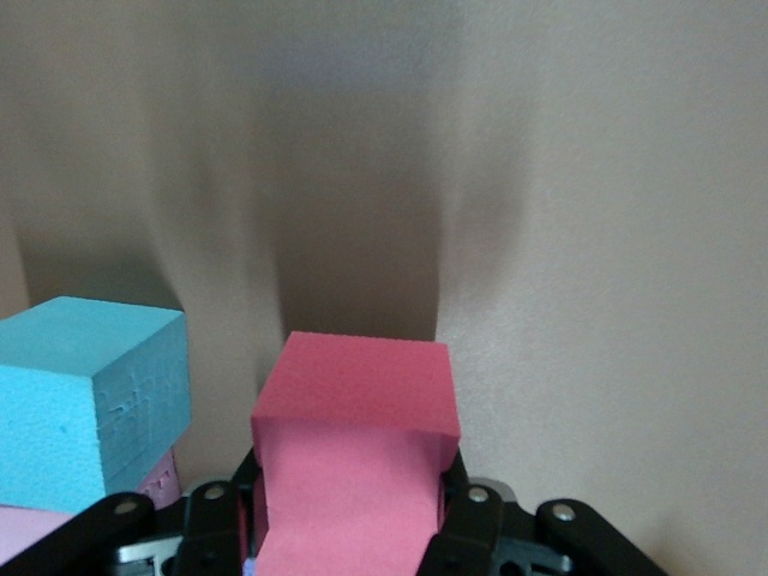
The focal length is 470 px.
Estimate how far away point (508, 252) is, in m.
0.185
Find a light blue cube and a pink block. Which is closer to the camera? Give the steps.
Light blue cube: pixel (94, 372), depth ≈ 15.1 cm
Pink block: pixel (355, 419), depth ≈ 12.6 cm
Comparison: 12.6 < 15.1
Closer to the camera: pink block
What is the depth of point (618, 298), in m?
0.187
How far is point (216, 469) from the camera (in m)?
0.231
